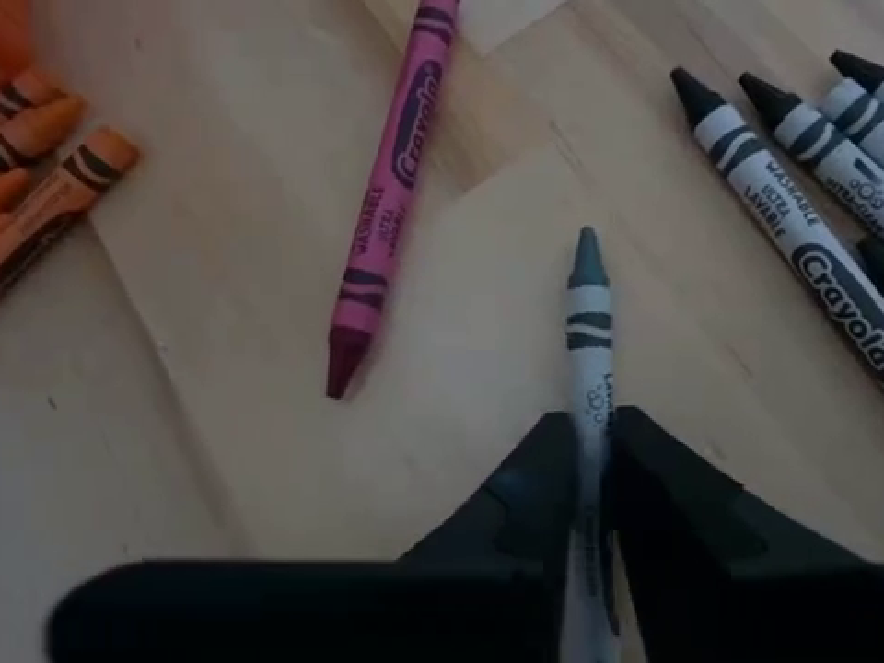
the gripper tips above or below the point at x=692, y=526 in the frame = above
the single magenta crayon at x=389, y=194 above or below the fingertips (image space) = above
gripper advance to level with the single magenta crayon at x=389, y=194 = 3cm
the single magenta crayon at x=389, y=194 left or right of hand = left
